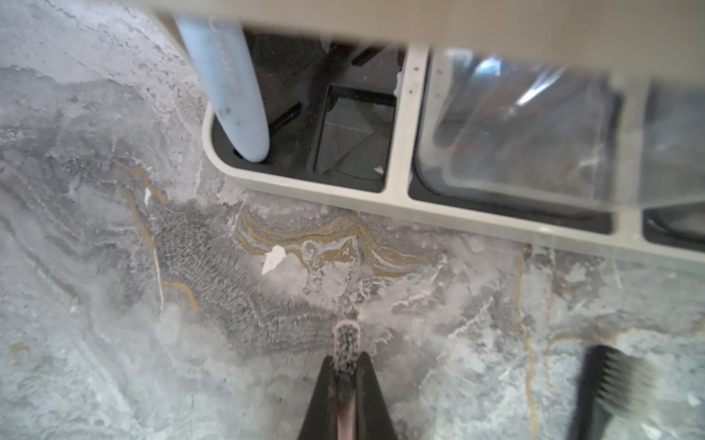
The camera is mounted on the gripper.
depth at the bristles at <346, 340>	0.096 meters
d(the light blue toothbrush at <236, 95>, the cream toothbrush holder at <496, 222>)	0.090 meters
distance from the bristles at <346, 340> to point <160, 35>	0.147 meters
